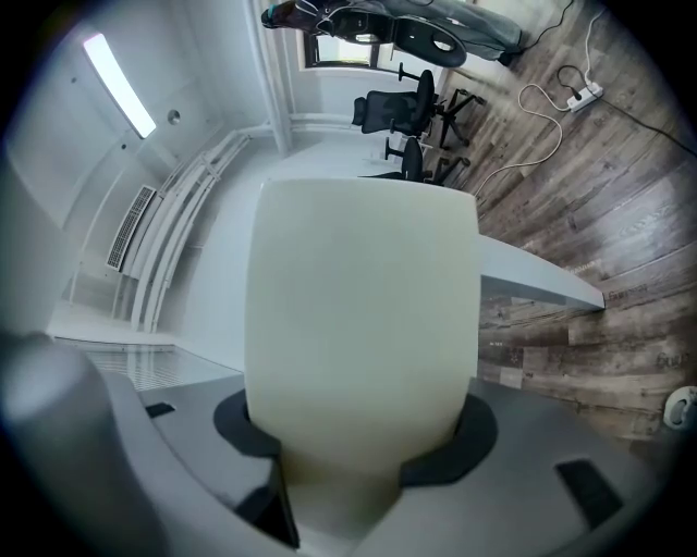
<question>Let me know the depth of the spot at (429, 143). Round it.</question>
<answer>The distance between the lens and the spot at (429, 143) is 1.7 m.</answer>
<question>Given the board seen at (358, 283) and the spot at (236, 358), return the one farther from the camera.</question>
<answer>Of the pair the board seen at (358, 283) and the spot at (236, 358), the one farther out is the spot at (236, 358).</answer>
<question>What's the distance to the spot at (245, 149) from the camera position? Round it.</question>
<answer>In camera coordinates, the spot at (245, 149) has a depth of 2.2 m.</answer>
